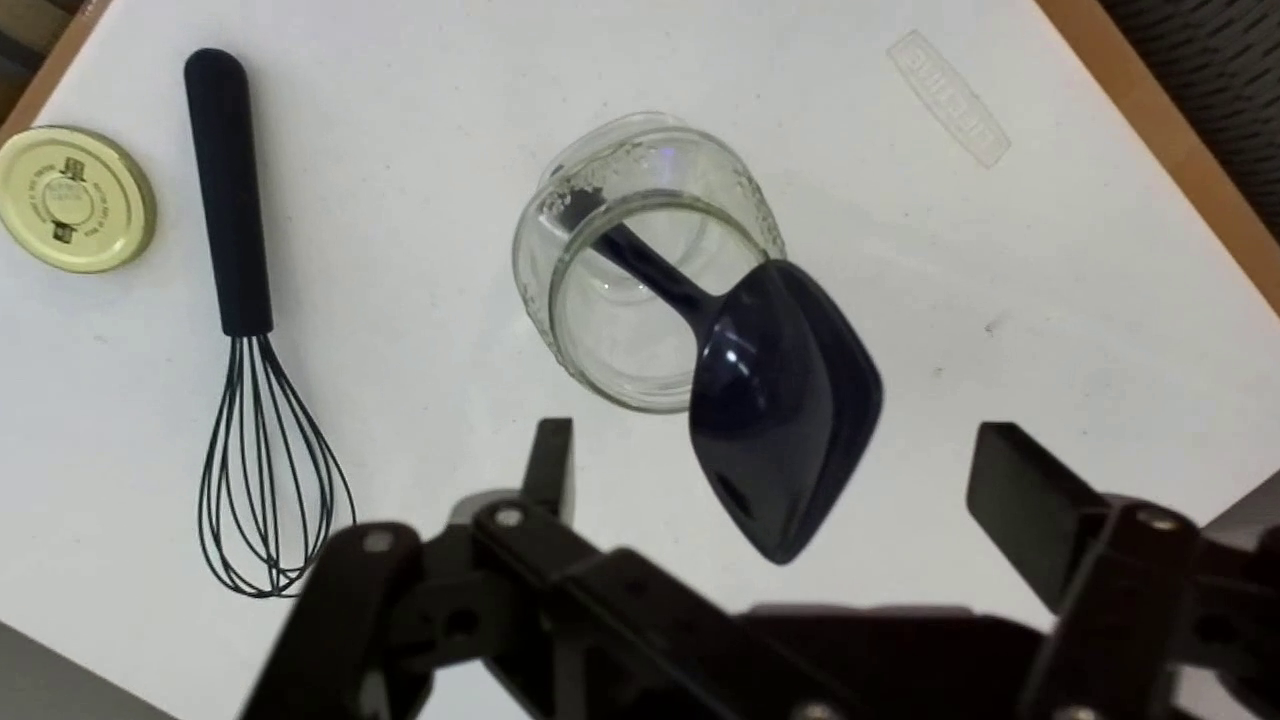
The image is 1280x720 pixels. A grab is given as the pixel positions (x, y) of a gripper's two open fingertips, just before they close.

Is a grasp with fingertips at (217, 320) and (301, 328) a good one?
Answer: Yes

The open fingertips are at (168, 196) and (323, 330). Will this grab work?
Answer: Yes

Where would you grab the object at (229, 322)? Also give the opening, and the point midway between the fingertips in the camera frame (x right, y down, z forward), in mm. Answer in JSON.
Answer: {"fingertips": [[203, 270], [300, 280]], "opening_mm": 44, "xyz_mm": [-186, -42, 352]}

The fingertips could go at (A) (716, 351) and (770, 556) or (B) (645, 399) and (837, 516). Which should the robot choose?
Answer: B

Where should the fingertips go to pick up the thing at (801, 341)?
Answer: [[676, 363], [888, 428]]

